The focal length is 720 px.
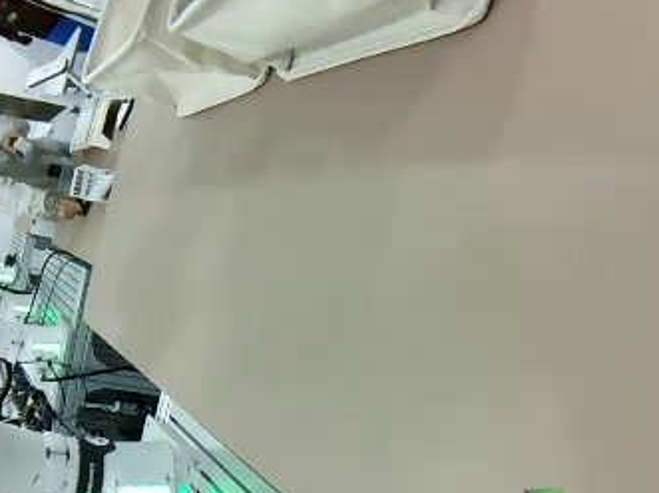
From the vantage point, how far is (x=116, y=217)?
1.08 m

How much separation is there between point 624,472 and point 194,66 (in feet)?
1.82

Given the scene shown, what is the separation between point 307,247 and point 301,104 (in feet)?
0.46

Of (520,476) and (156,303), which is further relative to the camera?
(156,303)

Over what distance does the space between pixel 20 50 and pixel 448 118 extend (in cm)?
531.8

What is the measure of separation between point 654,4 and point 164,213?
66.8 cm

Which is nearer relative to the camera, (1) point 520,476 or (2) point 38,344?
(1) point 520,476

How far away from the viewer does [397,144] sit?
1.505ft

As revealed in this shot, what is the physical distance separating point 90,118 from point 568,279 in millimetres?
2378

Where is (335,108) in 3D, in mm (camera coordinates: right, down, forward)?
(5, -106, 547)

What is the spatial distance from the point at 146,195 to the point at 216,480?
39.1 cm

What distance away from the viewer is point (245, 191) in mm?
660

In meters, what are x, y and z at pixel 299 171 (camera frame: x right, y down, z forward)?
(-0.024, -0.060, 0.573)

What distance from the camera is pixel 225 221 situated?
2.236 feet

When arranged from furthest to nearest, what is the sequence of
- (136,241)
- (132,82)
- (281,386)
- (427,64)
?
(136,241)
(132,82)
(281,386)
(427,64)

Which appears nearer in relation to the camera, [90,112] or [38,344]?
[38,344]

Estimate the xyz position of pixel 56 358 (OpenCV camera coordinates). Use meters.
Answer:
(-0.779, 0.309, 1.943)

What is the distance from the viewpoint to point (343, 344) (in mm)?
454

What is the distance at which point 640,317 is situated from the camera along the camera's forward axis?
0.903ft

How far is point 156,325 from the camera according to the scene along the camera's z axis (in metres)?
0.79

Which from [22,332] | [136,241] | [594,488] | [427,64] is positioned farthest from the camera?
[22,332]

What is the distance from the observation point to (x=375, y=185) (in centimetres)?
47.1

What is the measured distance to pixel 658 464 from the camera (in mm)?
249
